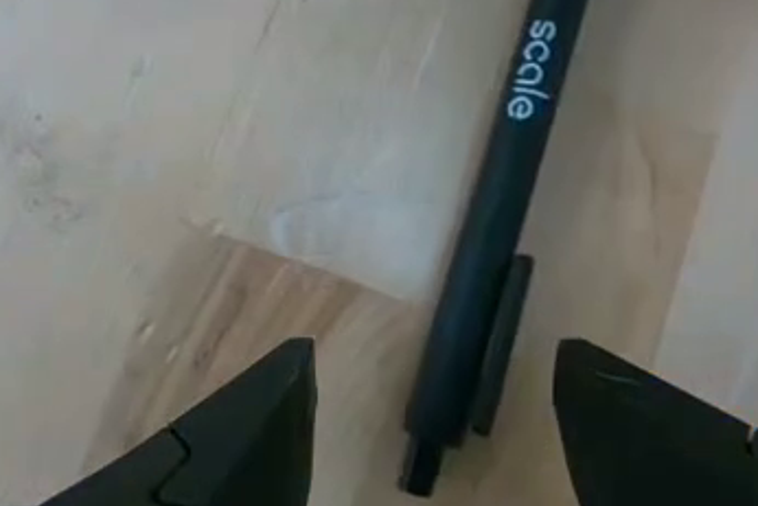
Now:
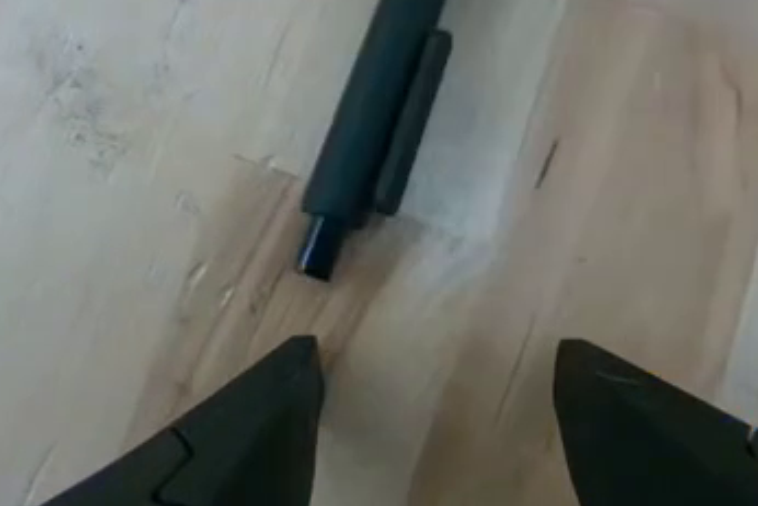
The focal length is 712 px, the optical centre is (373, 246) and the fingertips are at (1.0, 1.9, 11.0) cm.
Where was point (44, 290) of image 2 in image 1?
[2, 344]
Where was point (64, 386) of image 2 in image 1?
[20, 434]
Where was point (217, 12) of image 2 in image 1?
[168, 84]
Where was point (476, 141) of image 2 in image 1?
[411, 206]
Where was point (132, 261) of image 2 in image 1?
[85, 319]
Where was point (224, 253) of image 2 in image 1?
[170, 312]
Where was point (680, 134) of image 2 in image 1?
[600, 197]
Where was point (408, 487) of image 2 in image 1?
out of view
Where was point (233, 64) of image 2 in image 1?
[181, 135]
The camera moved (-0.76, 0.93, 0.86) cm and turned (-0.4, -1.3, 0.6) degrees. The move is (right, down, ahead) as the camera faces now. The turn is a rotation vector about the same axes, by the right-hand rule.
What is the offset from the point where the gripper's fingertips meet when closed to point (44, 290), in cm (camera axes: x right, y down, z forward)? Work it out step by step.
In image 1: (2, 344)
Lens distortion: small
Without the rotation = (2, 344) rotated by (0.4, 1.3, -0.6) degrees = (24, 342)
Parallax in y = 342 - 290 = 52 px
Pixels from centre = 342 - 246 = 96 px
Depth = (focal length × move down - pixels from centre × move ahead) / parallax = (712 × 0.93 - 96 × 0.86) / 52 = (662.16 - 82.56) / 52 = 579.6 / 52 = 11.1 cm
Right of the camera = (x - centre x) × depth / focal length = (44 - 373) × 11.1 / 712 = -5.1 cm
Down from the camera = (y - centre y) × depth / focal length = (290 - 246) × 11.1 / 712 = 0.7 cm
Offset = (right, down, depth) - fingertips = (-5.1, 0.7, 11.1) - (1.0, 1.9, 11.0) = (-6.1, -1.2, 0.1) cm
Between the fingers? no
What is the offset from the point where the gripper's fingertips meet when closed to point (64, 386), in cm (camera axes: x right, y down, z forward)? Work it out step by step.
In image 1: (20, 434)
Lens distortion: small
Without the rotation = (20, 434) rotated by (0.4, 1.3, -0.6) degrees = (42, 430)
Parallax in y = 430 - 386 = 44 px
Pixels from centre = 430 - 246 = 184 px
Depth = (focal length × move down - pixels from centre × move ahead) / parallax = (712 × 0.93 - 184 × 0.86) / 44 = (662.16 - 158.24) / 44 = 503.92 / 44 = 11.5 cm
Right of the camera = (x - centre x) × depth / focal length = (64 - 373) × 11.5 / 712 = -5.0 cm
Down from the camera = (y - centre y) × depth / focal length = (386 - 246) × 11.5 / 712 = 2.3 cm
Offset = (right, down, depth) - fingertips = (-5.0, 2.3, 11.5) - (1.0, 1.9, 11.0) = (-6.0, 0.4, 0.5) cm
Between the fingers? no
